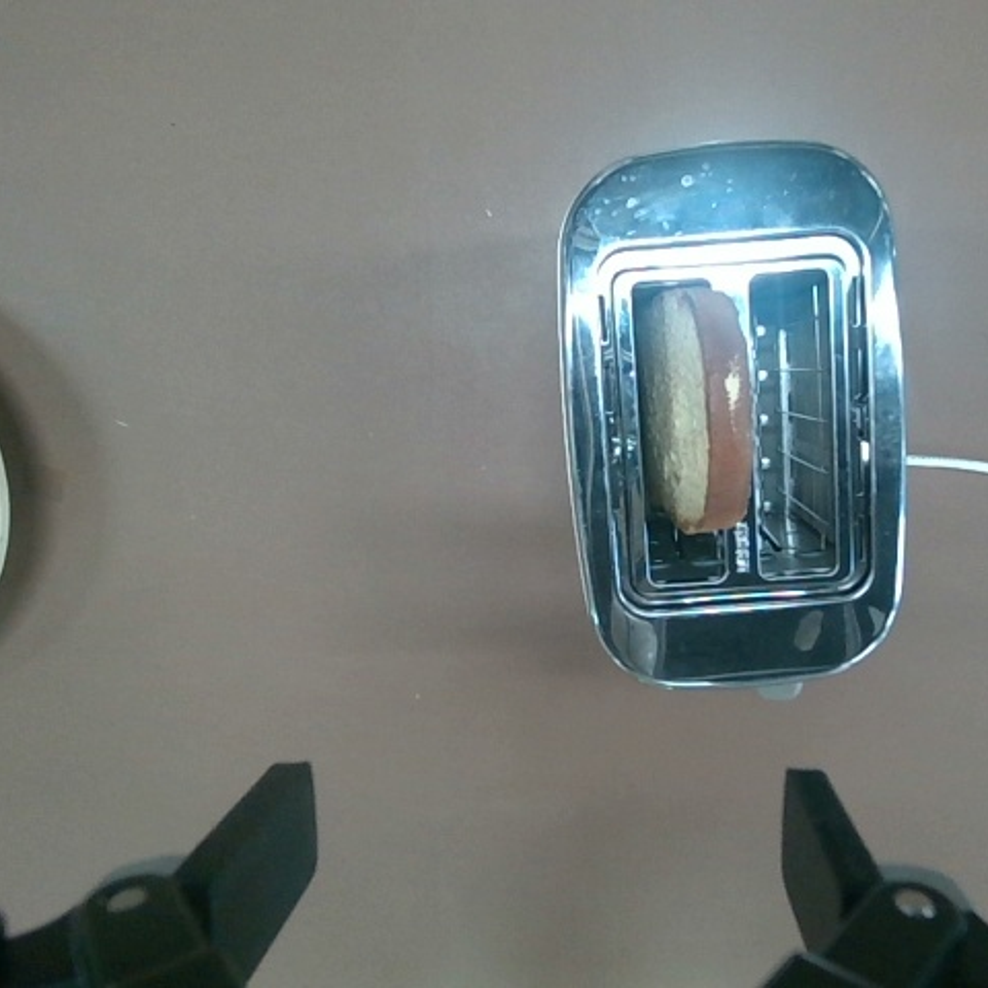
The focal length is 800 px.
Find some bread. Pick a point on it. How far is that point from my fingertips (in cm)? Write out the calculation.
Where the fingertips would meet: at (558, 787), depth ~ 16.4 cm
Bread: at (694, 371), depth ~ 32.3 cm
Ahead = object depth - fingertip depth = 32.3 - 16.4 = 15.9 cm
Right of the fingertips ~ 4.5 cm
Down from the fingertips ~ -11.1 cm
Distance = sqrt(ahead**2 + right**2 + down**2) = sqrt(15.9**2 + 4.5**2 + (-11.1)**2) = 19.9 cm
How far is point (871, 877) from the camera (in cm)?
11.6
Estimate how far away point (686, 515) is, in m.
0.35
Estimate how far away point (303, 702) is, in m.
0.58
